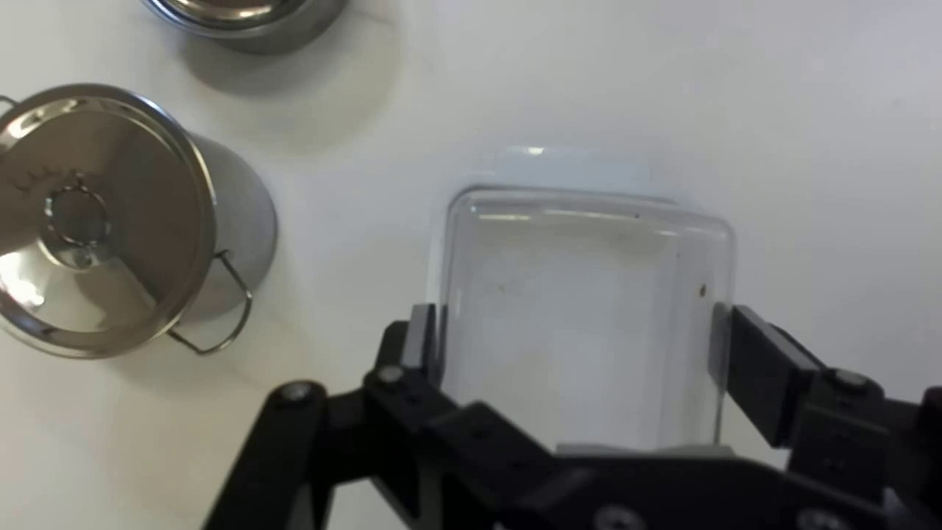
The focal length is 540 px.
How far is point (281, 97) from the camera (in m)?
0.273
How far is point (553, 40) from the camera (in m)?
0.264
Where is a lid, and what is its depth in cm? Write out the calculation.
Pixel: (106, 190)
Endpoints: (107, 87), (107, 355)
Apparent size = 355 - 87 = 268 px
Physical size ≈ 9.9 cm
Distance = focal length * physical size / apparent size = 540 * 9.9 / 268 = 19.9 cm
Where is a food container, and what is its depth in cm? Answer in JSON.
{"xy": [256, 26], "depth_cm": 24.2}
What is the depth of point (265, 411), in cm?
10.4
